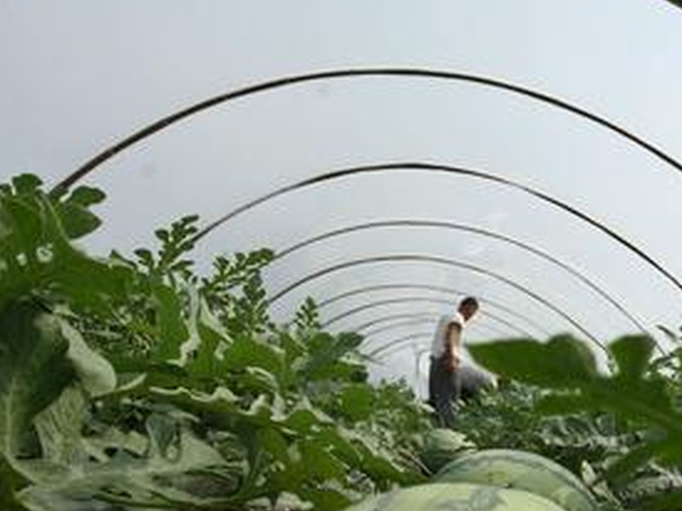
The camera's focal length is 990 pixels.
Prompt: Which is closer to the camera if you compare the striped watermelon at (529,482) and the spot at (21,217)? Answer in a sentence.
Response: The nearer to the camera, of the striped watermelon at (529,482) and the spot at (21,217), is the spot at (21,217).

Prompt: Estimate depth: the spot at (35,222). Answer in cm. No need to be exact. Answer in a sentence.
Response: Along the camera's viewing axis, the spot at (35,222) is 110 cm out.

Prompt: How much is the distance from the spot at (35,222) to the striped watermelon at (529,482)? Answer in cm. No need to be exact. Answer in a sentence.
Response: The 3D distance between the spot at (35,222) and the striped watermelon at (529,482) comes to 79 cm.

